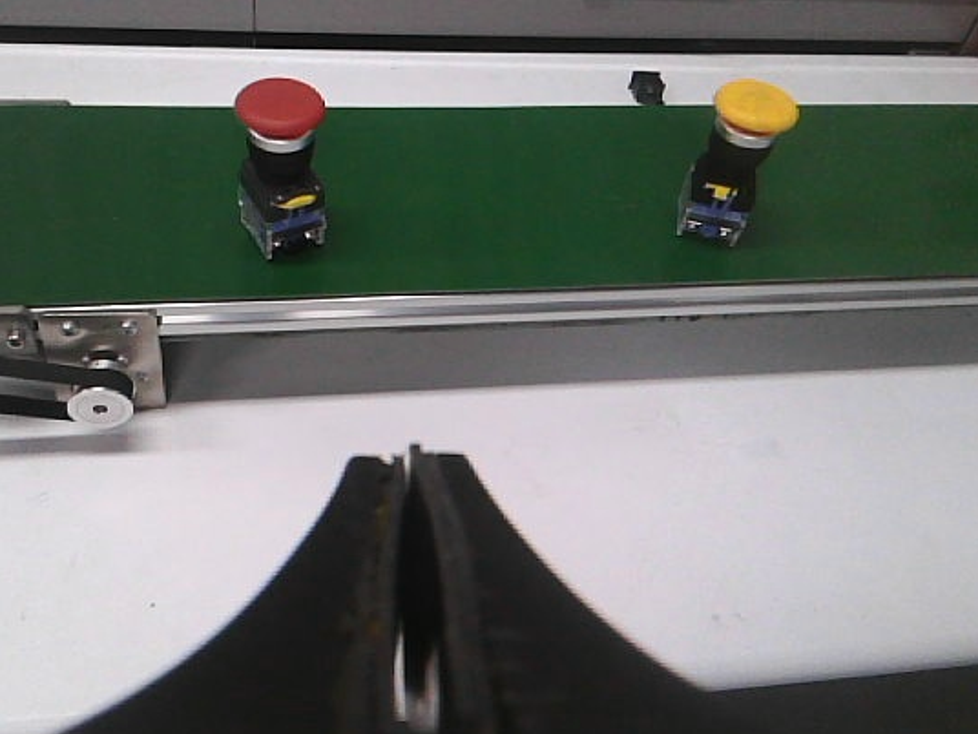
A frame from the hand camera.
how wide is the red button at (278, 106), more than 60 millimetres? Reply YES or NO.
NO.
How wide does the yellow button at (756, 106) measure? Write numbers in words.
Thirty-five millimetres.
